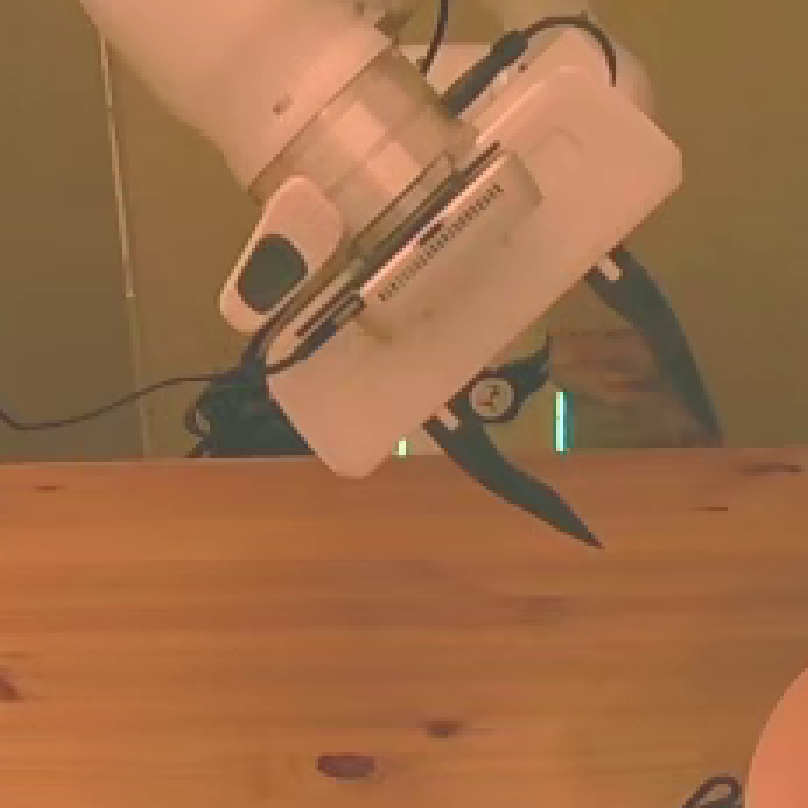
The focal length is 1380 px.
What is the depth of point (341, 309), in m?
0.588
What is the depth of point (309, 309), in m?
0.583
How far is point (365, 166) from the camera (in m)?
0.551
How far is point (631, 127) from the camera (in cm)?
56.7
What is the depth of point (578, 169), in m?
0.573
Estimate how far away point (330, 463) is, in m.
0.610
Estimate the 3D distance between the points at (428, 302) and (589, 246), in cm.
7.1
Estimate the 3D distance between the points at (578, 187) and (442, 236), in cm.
5.9
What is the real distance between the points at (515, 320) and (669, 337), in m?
0.068
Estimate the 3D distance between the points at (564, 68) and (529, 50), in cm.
2.1
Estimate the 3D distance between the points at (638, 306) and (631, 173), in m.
0.056
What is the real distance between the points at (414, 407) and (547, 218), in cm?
9.6
